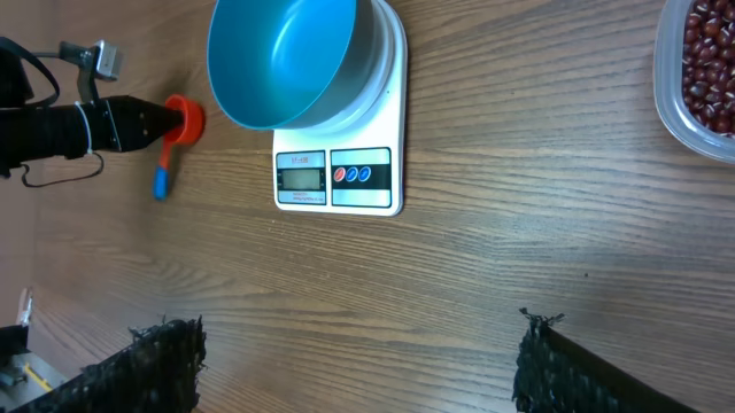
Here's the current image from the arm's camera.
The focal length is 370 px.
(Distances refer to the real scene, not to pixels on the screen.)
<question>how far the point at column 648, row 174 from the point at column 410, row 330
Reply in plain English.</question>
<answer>The distance separating the point at column 648, row 174 and the point at column 410, row 330 is roughly 8.7 inches.</answer>
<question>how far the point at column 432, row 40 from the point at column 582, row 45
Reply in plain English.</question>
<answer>The distance separating the point at column 432, row 40 and the point at column 582, row 45 is roughly 4.9 inches.</answer>
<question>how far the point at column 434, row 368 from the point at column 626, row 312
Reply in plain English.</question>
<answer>The distance separating the point at column 434, row 368 and the point at column 626, row 312 is roughly 6.1 inches.</answer>
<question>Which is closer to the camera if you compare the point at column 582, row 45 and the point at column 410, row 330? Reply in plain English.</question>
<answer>Comparing the point at column 582, row 45 with the point at column 410, row 330, the nearer to the camera is the point at column 582, row 45.</answer>
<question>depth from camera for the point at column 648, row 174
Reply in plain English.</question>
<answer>The distance between the lens and the point at column 648, row 174 is 10.0 inches.</answer>
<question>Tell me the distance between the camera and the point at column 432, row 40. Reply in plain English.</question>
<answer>From the viewpoint of this photo, the point at column 432, row 40 is 13.4 inches away.</answer>
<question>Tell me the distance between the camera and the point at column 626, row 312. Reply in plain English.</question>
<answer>The point at column 626, row 312 is at a depth of 10.1 inches.</answer>
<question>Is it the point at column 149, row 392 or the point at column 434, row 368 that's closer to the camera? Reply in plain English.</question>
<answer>In the comparison between the point at column 149, row 392 and the point at column 434, row 368, the closer to the camera is the point at column 149, row 392.</answer>
